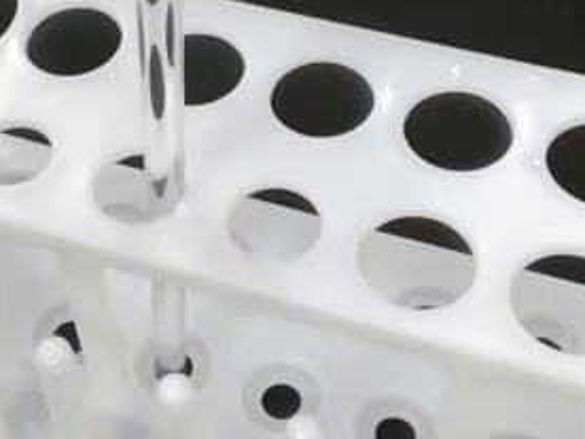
When you look at this picture and think about how far things are from the camera, which would you say is nearer, point 28,136 or point 518,359?
point 518,359
Is it more than 10 cm from the camera to point 450,399?
yes
Say the depth of point 374,39. Give it in cm. Just the number.
27.8
Please tell me the depth of point 81,5 as seen from the camera. Give it in cm. Just the number.
28.6
What is the distance between the camera and point 140,261? Give it in cm. Just the number.
25.0
How far from point 28,136 is point 81,5? Give it in cm. Just the number.
3.4
